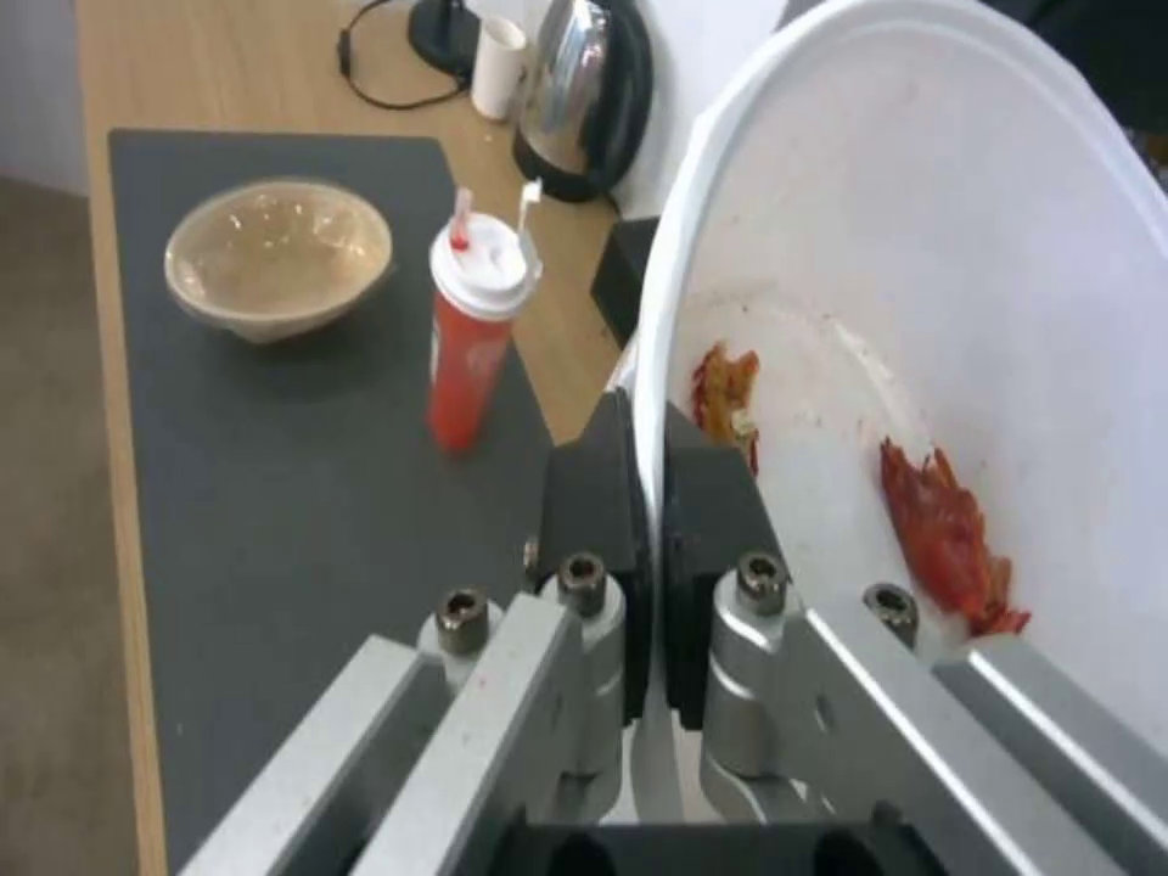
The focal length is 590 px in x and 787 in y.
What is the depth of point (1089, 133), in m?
0.17
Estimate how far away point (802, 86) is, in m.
0.16
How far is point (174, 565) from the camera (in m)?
0.50
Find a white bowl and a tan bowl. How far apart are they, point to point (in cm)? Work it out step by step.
White bowl: pixel (950, 353), depth ≈ 21.6 cm
Tan bowl: pixel (279, 254), depth ≈ 64.9 cm
Gap across the image ≈ 49.2 cm
Depth gap = 64.9 - 21.6 = 43.3 cm
Total distance = sqrt(gap across the image^2 + depth gap^2) = sqrt(49.2^2 + 43.3^2) = 65.5 cm
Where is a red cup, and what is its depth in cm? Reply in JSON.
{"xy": [476, 343], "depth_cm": 53.5}
